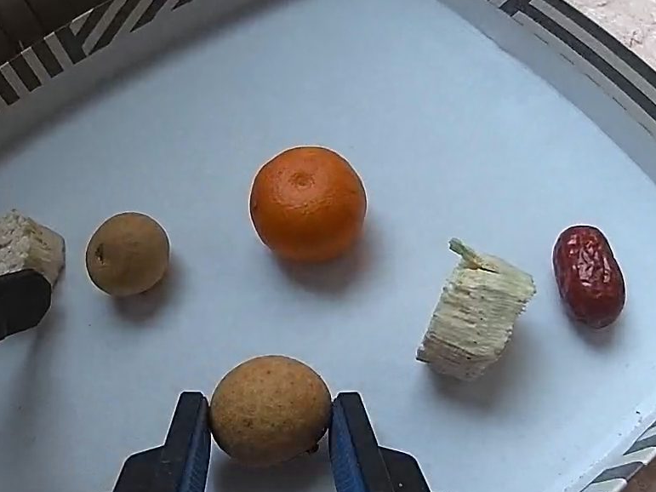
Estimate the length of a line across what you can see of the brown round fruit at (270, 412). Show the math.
Actual size ≈ 2.4 cm
Edges: (247, 361), (290, 457)
Size in the image = √((290 - 247)² + (457 - 361)²) = 105 px
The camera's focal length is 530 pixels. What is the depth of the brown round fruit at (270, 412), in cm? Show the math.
Depth = focal length · actual size / size in the image = 530 · 2.4 / 105 = 12.1 cm
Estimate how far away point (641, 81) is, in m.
0.124
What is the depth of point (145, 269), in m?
0.147
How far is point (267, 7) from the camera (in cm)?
21.3
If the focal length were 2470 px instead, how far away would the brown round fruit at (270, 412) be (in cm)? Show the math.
Depth = focal length · actual size / size in the image = 2470 · 2.4 / 105 = 56.5 cm
